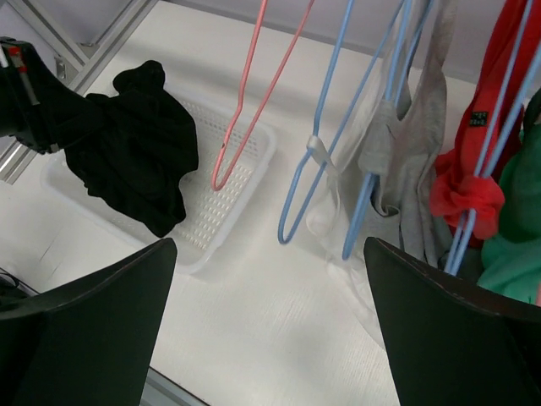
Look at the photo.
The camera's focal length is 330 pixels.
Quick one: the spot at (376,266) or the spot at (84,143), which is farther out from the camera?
It's the spot at (84,143).

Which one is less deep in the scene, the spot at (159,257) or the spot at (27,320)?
Looks like the spot at (27,320).

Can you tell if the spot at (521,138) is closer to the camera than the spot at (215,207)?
yep

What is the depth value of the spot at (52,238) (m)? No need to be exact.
0.63 m, roughly.

